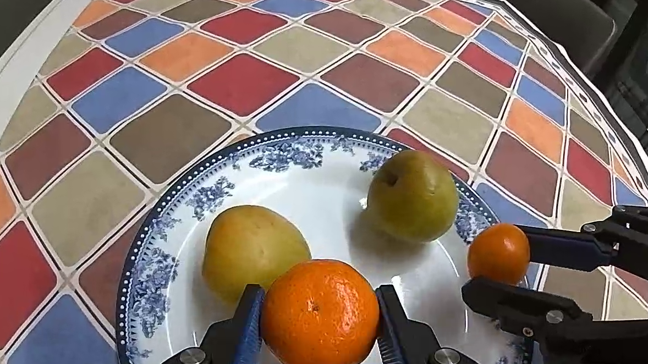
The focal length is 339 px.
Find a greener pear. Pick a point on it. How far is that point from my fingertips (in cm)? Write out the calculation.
Where the fingertips would meet: pixel (318, 296), depth ≈ 13.1 cm
Greener pear: pixel (414, 195), depth ≈ 15.6 cm
Ahead = object depth - fingertip depth = 15.6 - 13.1 = 2.5 cm
Right of the fingertips ≈ 4.5 cm
Down from the fingertips ≈ -4.1 cm
Straight-line distance = sqrt(ahead^2 + right^2 + down^2) = sqrt(2.5^2 + 4.5^2 + (-4.1)^2) = 6.6 cm
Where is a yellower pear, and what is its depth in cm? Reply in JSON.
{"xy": [252, 247], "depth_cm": 12.8}
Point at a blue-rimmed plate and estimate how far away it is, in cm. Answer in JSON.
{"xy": [142, 297], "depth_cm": 14.2}
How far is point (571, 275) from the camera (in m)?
0.19
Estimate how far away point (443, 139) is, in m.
0.24
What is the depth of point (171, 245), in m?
0.16
